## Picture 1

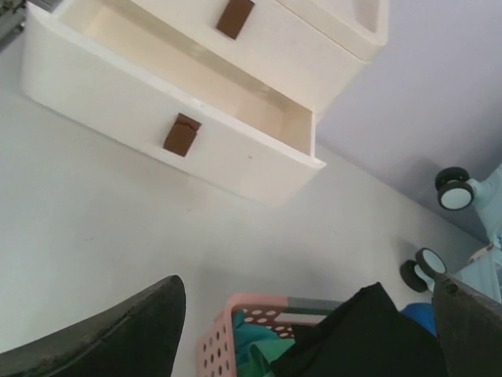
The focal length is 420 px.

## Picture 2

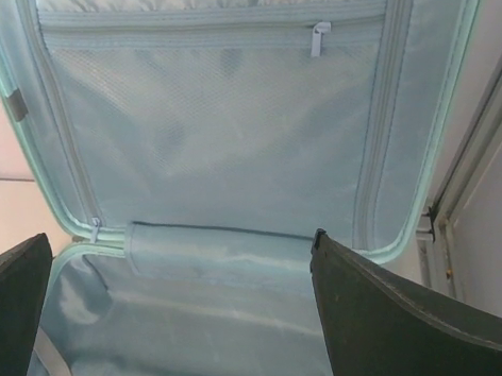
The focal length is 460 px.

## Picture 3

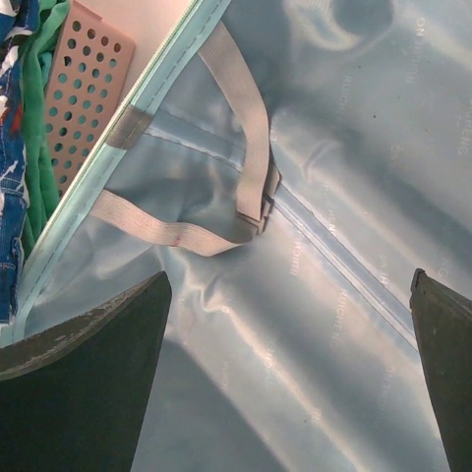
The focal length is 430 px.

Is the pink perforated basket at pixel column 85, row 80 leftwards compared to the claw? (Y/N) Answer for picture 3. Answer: Y.
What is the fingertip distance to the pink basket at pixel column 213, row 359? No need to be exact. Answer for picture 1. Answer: About 10 in from the pink basket at pixel column 213, row 359.
